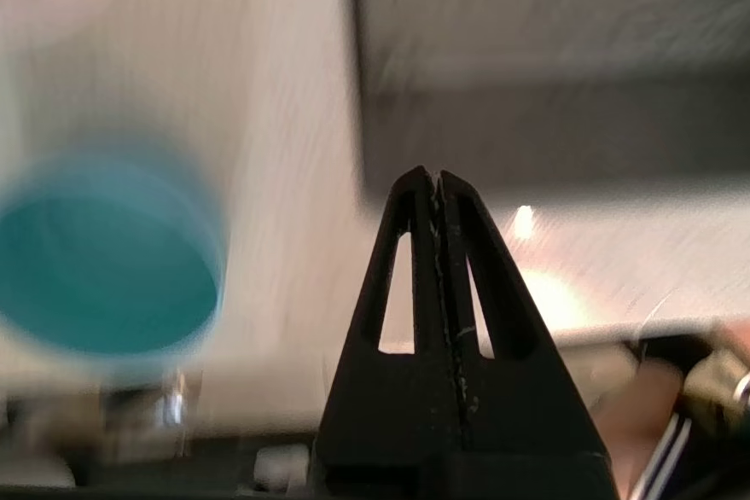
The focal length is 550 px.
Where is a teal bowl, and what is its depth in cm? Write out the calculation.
Position in the image: (92, 264)
Edges: (50, 349), (160, 149)
Size in the image = sqrt((160 - 50)^2 + (349 - 149)^2) = 228 px
Actual size ≈ 11.6 cm
Depth = focal length * actual size / size in the image = 550 * 11.6 / 228 = 28.0 cm
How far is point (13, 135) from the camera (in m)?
0.274
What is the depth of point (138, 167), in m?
0.286
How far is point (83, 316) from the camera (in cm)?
29.7
